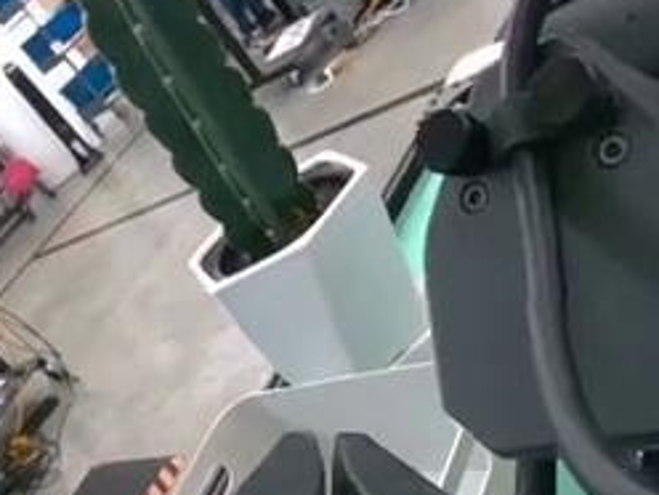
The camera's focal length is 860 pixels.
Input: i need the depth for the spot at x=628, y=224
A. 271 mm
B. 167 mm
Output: B.
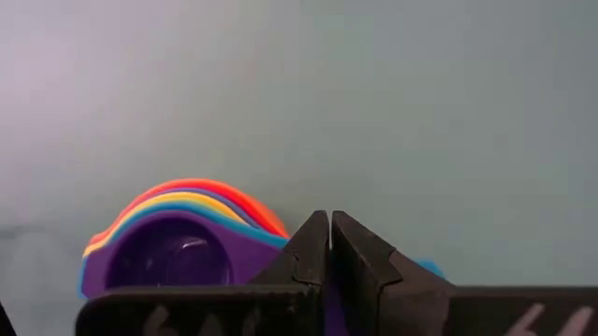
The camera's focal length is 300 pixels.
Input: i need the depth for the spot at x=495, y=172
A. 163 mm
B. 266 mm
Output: A.
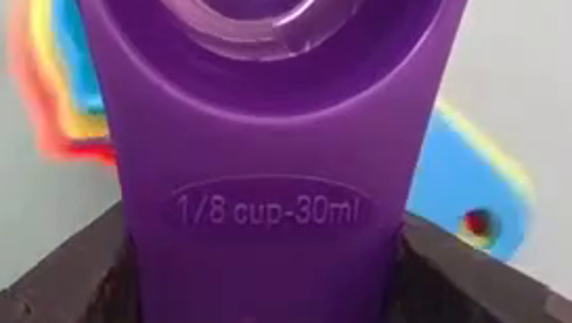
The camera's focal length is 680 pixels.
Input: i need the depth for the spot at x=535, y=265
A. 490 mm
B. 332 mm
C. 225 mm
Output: C.
